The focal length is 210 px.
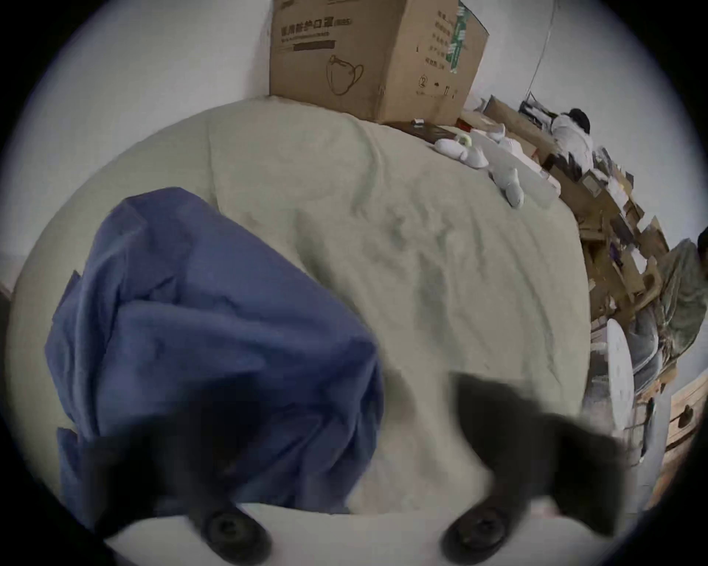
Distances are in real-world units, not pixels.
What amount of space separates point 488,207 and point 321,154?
0.260m

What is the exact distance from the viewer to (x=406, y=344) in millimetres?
133

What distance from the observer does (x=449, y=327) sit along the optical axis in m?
0.146

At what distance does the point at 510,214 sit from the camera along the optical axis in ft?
0.916

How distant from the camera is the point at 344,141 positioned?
29.9 cm

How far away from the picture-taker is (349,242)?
173 millimetres

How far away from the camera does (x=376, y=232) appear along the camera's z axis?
0.185 m

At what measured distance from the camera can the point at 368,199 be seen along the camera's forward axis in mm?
212

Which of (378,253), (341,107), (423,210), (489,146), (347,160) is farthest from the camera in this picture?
(341,107)

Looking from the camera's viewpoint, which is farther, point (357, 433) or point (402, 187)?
point (402, 187)

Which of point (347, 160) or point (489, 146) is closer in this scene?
point (347, 160)

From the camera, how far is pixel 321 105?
0.484 meters

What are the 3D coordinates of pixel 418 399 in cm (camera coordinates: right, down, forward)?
(3.9, 7.1, 11.2)

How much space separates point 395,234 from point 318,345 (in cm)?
13.6

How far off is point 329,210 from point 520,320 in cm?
21.7

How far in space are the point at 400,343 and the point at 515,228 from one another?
281mm

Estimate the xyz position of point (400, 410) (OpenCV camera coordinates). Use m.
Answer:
(0.024, 0.066, 0.095)

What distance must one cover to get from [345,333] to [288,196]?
0.163m

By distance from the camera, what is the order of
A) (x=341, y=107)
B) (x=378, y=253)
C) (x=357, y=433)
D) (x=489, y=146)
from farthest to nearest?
(x=341, y=107), (x=489, y=146), (x=378, y=253), (x=357, y=433)

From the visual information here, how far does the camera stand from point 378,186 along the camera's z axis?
9.03 inches

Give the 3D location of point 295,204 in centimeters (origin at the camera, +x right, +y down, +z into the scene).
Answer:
(-5.6, -7.7, 18.9)

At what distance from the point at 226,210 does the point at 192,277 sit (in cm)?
11.8

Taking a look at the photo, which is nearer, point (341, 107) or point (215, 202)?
point (215, 202)
